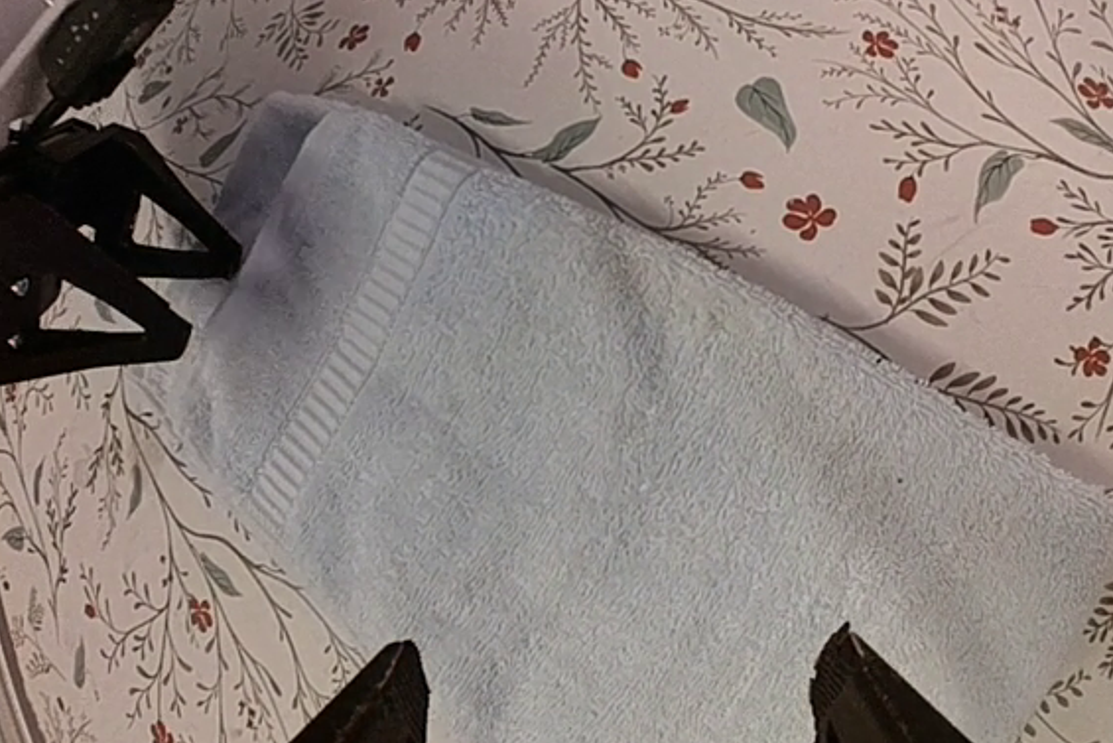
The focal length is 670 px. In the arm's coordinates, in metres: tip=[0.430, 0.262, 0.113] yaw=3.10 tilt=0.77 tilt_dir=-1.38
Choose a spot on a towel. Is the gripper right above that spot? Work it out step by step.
Towel: pixel (550, 454)
Spot straight below the gripper: (693, 607)
Gap right in the picture ≈ -0.043 m
Gap up in the picture ≈ 0.047 m
Picture right, in the arm's axes = (cos(yaw), sin(yaw)) = (cos(3.10), sin(3.10)) = (-0.999, 0.042)
Picture up, in the arm's axes = (-sin(yaw), cos(yaw)) = (-0.042, -0.999)
Move = gap right × picture right + gap up × picture up = -0.043 × (-0.999, 0.042) + 0.047 × (-0.042, -0.999) = (0.041, -0.049) m
New position = tip + move = (0.430, 0.262) + (0.041, -0.049) = (0.471, 0.213) m
Length of the move = √(0.041² + (-0.049)²) = 0.064 m
Lined up (within 0.02 m)? 0.064 ≥ 0.02, so no
